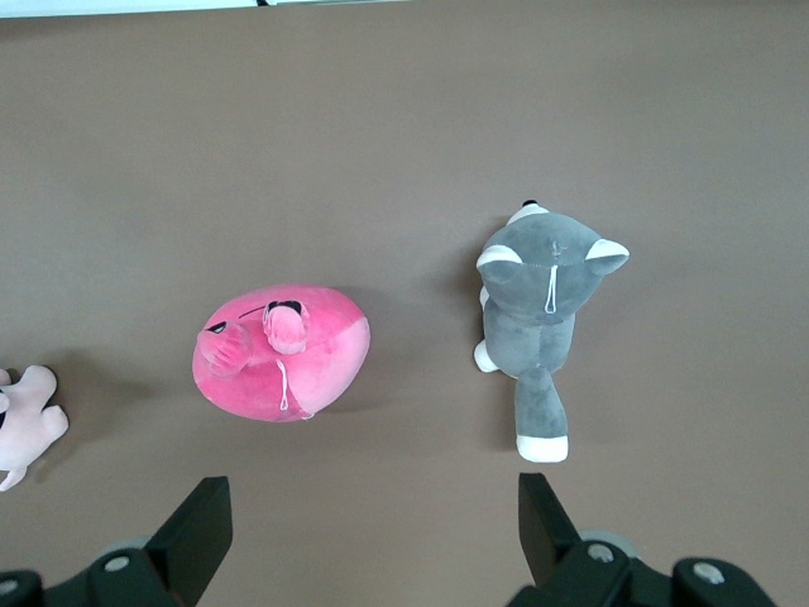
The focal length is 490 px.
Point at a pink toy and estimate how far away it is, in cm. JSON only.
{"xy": [281, 352], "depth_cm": 43.7}
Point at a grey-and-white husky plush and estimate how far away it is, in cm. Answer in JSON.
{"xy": [541, 310], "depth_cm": 47.3}
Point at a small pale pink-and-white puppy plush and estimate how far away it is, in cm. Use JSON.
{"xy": [22, 423], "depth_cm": 55.4}
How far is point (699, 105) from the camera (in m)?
0.60
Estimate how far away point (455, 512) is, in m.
0.62
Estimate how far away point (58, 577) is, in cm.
61.9
